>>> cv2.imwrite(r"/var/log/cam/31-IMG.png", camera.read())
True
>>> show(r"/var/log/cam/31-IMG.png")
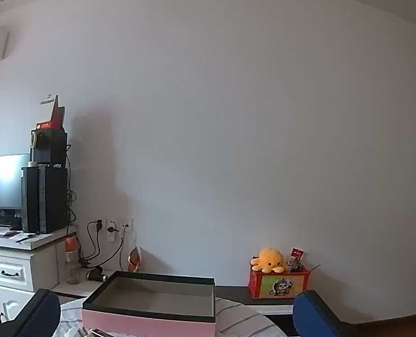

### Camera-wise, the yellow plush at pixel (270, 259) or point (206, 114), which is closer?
It's the yellow plush at pixel (270, 259).

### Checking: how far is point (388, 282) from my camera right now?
Its depth is about 1.62 m.

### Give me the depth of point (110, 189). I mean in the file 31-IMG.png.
Close to 1.61 m.

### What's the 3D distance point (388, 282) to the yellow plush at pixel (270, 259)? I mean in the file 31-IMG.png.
Roughly 1.07 m in a straight line.

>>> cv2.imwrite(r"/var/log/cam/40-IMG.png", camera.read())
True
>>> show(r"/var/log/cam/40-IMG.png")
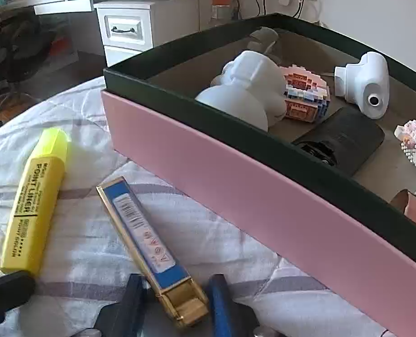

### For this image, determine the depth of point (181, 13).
Depth: 0.90 m.

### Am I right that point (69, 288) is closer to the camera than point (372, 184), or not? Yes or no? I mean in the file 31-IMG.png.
yes

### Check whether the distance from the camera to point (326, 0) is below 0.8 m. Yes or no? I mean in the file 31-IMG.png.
no

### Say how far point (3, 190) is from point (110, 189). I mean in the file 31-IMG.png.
I get 0.73 m.

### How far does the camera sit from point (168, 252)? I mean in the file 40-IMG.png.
Maybe 0.11 m.

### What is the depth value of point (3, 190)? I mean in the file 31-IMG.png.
Approximately 1.44 m.

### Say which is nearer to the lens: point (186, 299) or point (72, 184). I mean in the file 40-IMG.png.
Point (186, 299) sits closer.

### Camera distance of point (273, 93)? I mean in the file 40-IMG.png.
Roughly 0.16 m.

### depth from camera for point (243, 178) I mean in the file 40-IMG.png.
Approximately 0.12 m.

